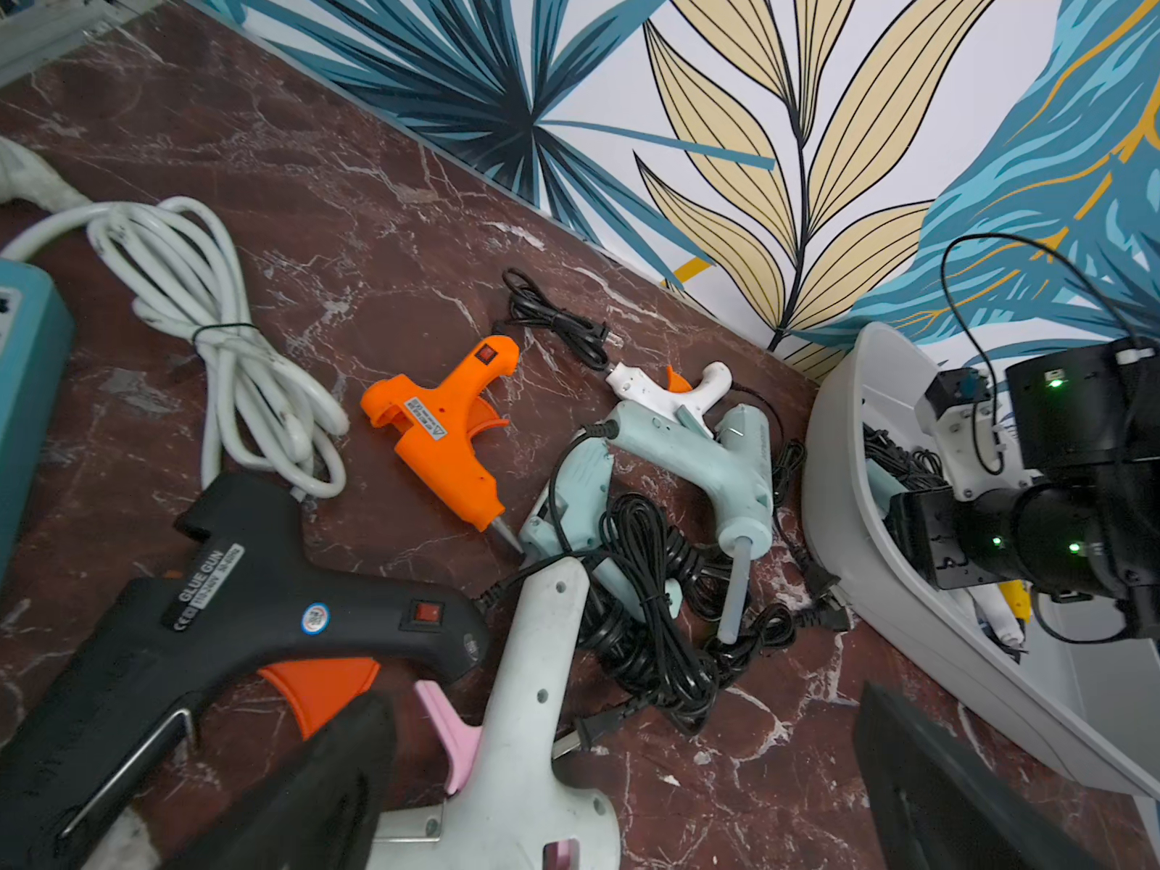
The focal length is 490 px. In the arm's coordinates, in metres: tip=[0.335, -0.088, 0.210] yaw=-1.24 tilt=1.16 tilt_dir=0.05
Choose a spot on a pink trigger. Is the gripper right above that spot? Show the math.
Pink trigger: at (459, 742)
Where the gripper would land: (400, 760)
Offset right in the image: about 0.019 m
Offset up in the image: about 0.006 m
Image right, in the arm's axes = (cos(yaw), sin(yaw)) = (cos(-1.24), sin(-1.24)) = (0.325, -0.946)
Image up, in the arm's axes = (-sin(yaw), cos(yaw)) = (0.946, 0.325)
Move = offset right * image right + offset up * image up = 0.019 * (0.325, -0.946) + 0.006 * (0.946, 0.325) = (0.012, -0.016) m
New position = tip + move = (0.335, -0.088) + (0.012, -0.016) = (0.347, -0.104) m
Length of the move = sqrt(0.012^2 + (-0.016)^2) = 0.02000 m
Lined up (within 0.02 m)? 0.02000 >= 0.02, so no
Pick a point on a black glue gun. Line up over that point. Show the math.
Black glue gun: at (246, 602)
Where the gripper would land: (400, 760)
Offset right in the image: about -0.079 m
Offset up in the image: about 0.048 m
Image right, in the arm's axes = (cos(yaw), sin(yaw)) = (cos(-1.24), sin(-1.24)) = (0.325, -0.946)
Image up, in the arm's axes = (-sin(yaw), cos(yaw)) = (0.946, 0.325)
Move = offset right * image right + offset up * image up = -0.079 * (0.325, -0.946) + 0.048 * (0.946, 0.325) = (0.020, 0.090) m
New position = tip + move = (0.335, -0.088) + (0.020, 0.090) = (0.355, 0.002) m
Length of the move = sqrt(0.020^2 + 0.090^2) = 0.092 m
Lined up before the move (within 0.02 m)? 0.092 >= 0.02, so no
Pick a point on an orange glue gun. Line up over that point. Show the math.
Orange glue gun: at (442, 437)
Where the gripper would land: (400, 760)
Offset right in the image: about -0.019 m (measured parallel to the ground, though from here the point appears right of the landing spot)
Offset up in the image: about 0.150 m
Image right, in the arm's axes = (cos(yaw), sin(yaw)) = (cos(-1.24), sin(-1.24)) = (0.325, -0.946)
Image up, in the arm's axes = (-sin(yaw), cos(yaw)) = (0.946, 0.325)
Move = offset right * image right + offset up * image up = -0.019 * (0.325, -0.946) + 0.150 * (0.946, 0.325) = (0.136, 0.067) m
New position = tip + move = (0.335, -0.088) + (0.136, 0.067) = (0.471, -0.021) m
Length of the move = sqrt(0.136^2 + 0.067^2) = 0.152 m
Lined up before the move (within 0.02 m)? 0.152 >= 0.02, so no
